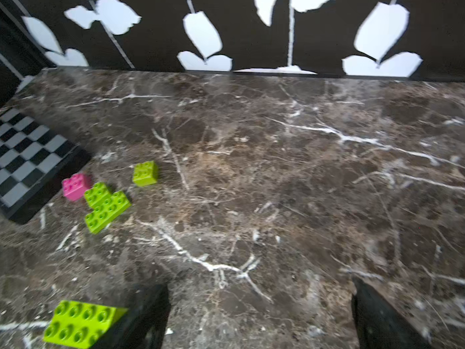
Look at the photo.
How far are the pincers' tips from the small lime brick at <145, 172>? No need to be exact. Say it as you would aloud.

Thirty-three centimetres

tcp to the pink brick at <76, 185> along the approach axis, how far
No need to be exact. Say it as you would aloud.

Twenty-five centimetres

What lateral offset separates the pink brick at <76, 185> from the gripper's fingertips? No need to be exact. Say it as you would aloud.

Thirty centimetres left

